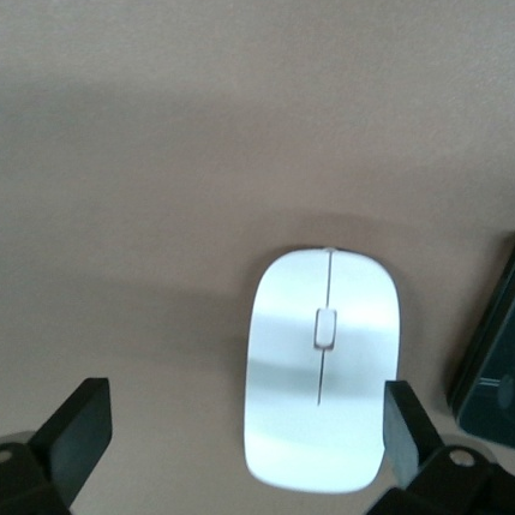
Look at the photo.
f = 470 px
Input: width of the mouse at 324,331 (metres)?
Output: That'd be about 0.055 m.
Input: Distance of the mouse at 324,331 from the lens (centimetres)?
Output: About 16.8 cm.
